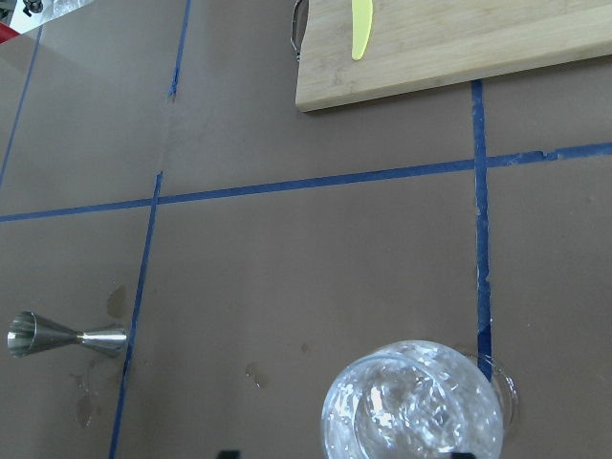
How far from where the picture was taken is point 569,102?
37.0 cm

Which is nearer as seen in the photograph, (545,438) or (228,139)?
(545,438)

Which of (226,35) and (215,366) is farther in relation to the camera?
(226,35)

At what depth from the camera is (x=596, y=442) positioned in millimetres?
305

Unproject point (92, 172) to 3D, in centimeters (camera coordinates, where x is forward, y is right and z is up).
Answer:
(66.4, -32.2, 8.3)

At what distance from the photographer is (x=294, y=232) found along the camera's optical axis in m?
0.466

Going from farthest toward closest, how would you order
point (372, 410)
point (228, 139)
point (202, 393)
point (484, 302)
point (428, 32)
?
point (228, 139), point (202, 393), point (428, 32), point (484, 302), point (372, 410)

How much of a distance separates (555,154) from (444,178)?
9.0 centimetres

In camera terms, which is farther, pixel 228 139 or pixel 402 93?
pixel 228 139

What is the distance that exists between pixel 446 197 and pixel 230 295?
247mm

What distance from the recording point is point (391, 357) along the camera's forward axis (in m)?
0.191

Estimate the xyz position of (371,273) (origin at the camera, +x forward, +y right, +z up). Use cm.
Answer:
(41.5, 6.0, -4.2)

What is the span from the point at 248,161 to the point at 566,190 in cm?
32.9

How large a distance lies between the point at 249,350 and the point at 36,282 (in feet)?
1.321

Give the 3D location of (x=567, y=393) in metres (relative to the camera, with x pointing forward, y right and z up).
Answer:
(0.320, 0.189, -0.120)

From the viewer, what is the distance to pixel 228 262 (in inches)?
19.60

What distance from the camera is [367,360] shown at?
0.195 meters

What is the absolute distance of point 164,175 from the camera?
0.585 meters

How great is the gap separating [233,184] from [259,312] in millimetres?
158

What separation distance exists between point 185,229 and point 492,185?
0.350 m

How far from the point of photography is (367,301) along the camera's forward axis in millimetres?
409

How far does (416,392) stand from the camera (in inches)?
7.27

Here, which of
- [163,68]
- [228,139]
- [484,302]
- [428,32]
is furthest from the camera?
[163,68]
